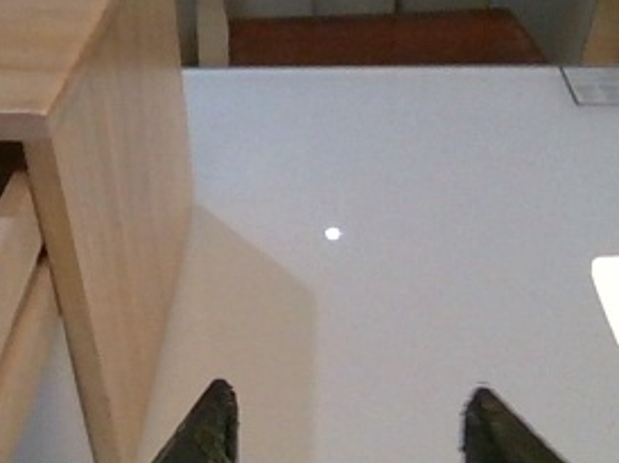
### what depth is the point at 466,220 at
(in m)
About 0.642 m.

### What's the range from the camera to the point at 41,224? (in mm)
I'd say 333 mm.

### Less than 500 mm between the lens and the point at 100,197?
Yes

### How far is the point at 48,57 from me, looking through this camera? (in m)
Approximately 0.342 m.

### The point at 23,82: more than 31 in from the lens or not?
No

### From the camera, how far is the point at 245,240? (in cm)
61.9 cm or so.

